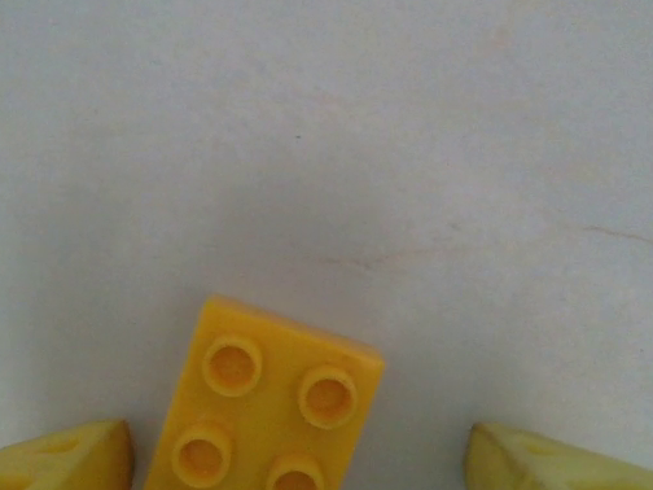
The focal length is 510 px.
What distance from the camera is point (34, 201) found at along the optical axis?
0.09 meters

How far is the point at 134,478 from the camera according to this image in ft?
0.29

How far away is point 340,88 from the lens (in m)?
0.09

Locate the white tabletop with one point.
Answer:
[297, 110]

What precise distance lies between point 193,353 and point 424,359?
0.136 feet

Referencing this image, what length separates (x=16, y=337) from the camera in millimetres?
88

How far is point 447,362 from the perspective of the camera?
94 millimetres

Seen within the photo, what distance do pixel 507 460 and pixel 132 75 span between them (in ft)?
0.29

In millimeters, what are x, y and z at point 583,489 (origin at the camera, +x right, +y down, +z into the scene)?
(36, 35, 73)

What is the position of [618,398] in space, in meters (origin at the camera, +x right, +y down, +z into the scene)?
(0.054, 0.029, 0.096)

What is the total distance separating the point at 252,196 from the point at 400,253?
2.8cm

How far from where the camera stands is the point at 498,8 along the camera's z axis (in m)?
0.09

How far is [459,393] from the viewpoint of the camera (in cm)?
9.4

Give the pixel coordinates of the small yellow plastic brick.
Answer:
(258, 460)

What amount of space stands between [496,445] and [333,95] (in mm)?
64

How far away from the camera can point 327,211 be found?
9.1 centimetres
